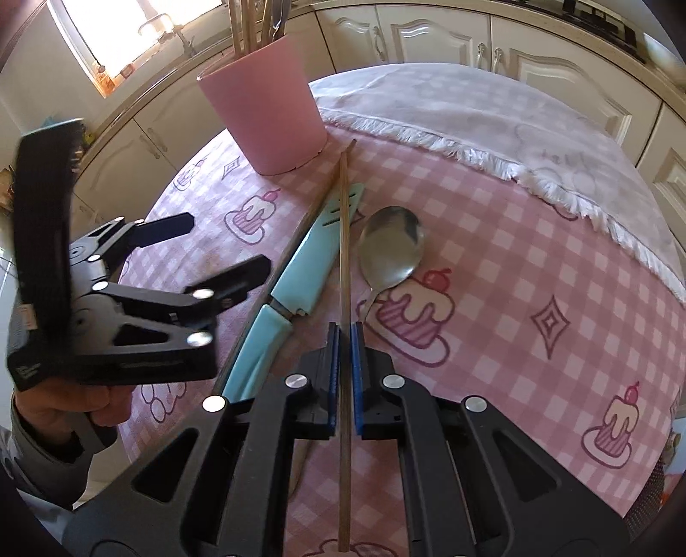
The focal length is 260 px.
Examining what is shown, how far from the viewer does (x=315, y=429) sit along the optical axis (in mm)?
63

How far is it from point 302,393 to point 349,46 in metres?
1.164

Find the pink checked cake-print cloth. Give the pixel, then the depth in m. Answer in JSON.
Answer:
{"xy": [536, 257], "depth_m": 0.127}

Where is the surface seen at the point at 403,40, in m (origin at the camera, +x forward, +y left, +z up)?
(0.579, -0.178, 0.684)

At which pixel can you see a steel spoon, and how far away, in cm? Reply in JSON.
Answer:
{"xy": [390, 249], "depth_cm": 14.6}

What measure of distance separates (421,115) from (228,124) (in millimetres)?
168

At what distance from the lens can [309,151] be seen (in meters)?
0.212

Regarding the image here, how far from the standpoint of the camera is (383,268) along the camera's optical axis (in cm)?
14.5

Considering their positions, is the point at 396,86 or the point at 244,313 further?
the point at 396,86

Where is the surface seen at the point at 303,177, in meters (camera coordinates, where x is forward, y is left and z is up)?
(0.207, 0.034, 0.071)

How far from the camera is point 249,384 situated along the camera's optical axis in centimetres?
12.8

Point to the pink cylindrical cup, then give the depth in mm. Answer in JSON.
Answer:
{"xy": [266, 103], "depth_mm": 161}

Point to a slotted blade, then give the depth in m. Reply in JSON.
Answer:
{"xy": [315, 253], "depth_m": 0.162}

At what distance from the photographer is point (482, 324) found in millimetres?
121

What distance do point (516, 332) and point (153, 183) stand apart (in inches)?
49.93

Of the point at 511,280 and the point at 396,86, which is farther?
the point at 396,86

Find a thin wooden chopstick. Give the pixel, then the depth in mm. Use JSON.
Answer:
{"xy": [343, 240], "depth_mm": 158}

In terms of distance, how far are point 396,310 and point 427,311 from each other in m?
0.016

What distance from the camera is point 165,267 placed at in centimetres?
20.6

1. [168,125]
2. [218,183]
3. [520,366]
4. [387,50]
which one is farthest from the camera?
[168,125]

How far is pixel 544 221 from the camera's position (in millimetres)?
135

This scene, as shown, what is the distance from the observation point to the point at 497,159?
164 millimetres
